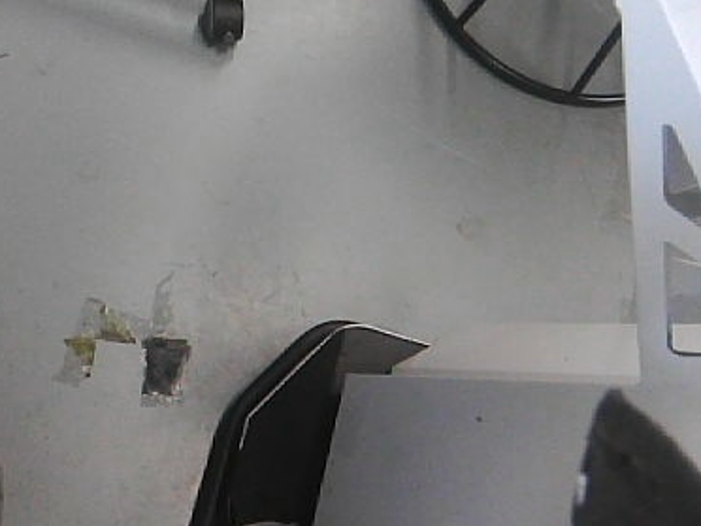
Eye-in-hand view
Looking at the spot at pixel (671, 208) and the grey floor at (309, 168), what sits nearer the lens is the spot at pixel (671, 208).
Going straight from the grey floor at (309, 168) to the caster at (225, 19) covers twenty centimetres.
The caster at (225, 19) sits one hundred four centimetres from the camera.
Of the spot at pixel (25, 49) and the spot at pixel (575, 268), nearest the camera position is the spot at pixel (25, 49).
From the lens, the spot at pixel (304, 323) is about one hundred six centimetres away.
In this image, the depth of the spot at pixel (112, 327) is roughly one hundred centimetres.
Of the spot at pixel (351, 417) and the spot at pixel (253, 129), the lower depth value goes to the spot at pixel (351, 417).
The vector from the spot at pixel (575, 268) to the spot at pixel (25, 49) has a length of seventy-one centimetres.
